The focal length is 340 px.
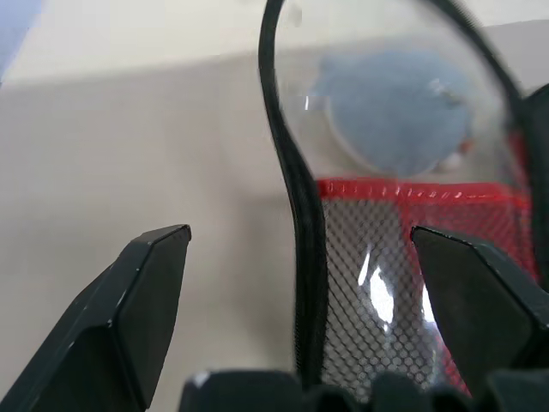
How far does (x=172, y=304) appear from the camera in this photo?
0.278ft

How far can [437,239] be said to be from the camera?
0.089 m

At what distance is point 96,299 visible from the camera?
0.202 feet

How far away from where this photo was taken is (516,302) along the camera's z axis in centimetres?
6.2

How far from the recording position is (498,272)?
68 millimetres

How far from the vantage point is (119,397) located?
6.4 centimetres

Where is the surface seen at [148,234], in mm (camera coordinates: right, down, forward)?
(-31, 7, 84)

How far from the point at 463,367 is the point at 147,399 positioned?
0.069 m

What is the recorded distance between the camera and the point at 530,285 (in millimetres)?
65

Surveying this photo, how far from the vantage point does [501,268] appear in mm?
69

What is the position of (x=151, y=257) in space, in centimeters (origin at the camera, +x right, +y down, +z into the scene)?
(-2.6, 1.1, 7.2)

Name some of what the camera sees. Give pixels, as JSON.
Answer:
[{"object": "mesh pocket", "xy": [377, 266]}]
